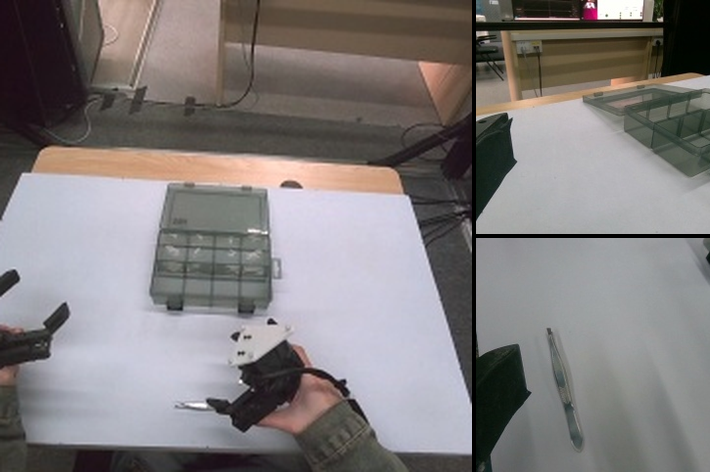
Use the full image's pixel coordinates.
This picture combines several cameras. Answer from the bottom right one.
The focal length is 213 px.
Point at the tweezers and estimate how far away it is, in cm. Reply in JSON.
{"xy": [564, 388], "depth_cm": 14.8}
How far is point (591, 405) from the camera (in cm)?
14.5
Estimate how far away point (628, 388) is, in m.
0.150
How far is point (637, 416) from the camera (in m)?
0.142
